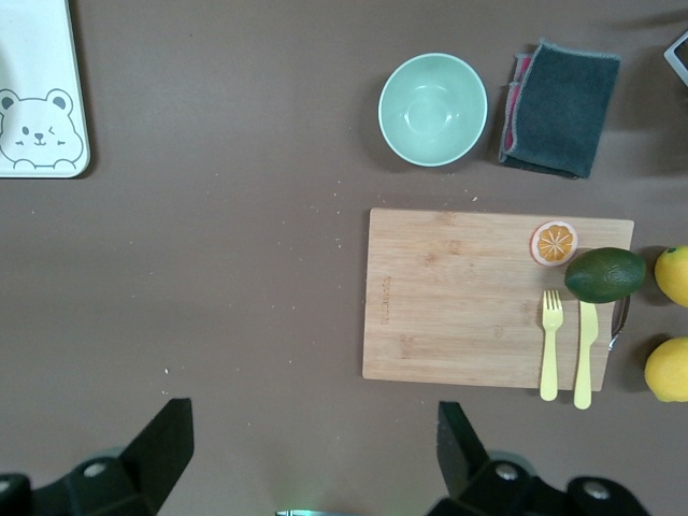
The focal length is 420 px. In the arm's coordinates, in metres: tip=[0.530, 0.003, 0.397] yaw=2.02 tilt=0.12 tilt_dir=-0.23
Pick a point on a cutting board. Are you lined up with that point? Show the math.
Cutting board: at (484, 296)
Going straight down, the gripper lands at: (357, 243)
Gap right in the image ≈ 0.166 m
Gap up in the image ≈ -0.069 m
Image right, in the arm's axes = (cos(yaw), sin(yaw)) = (cos(2.02), sin(2.02)) = (-0.434, 0.901)
Image up, in the arm's axes = (-sin(yaw), cos(yaw)) = (-0.901, -0.434)
Move = gap right × image right + gap up × image up = 0.166 × (-0.434, 0.901) + (-0.069) × (-0.901, -0.434) = (-0.010, 0.180) m
Goal = tip + move = (0.530, 0.003) + (-0.010, 0.180) = (0.520, 0.183) m
Length of the move = √((-0.010)² + 0.180²) = 0.180 m
Lined up (within 0.02 m)? 0.180 ≥ 0.02, so no
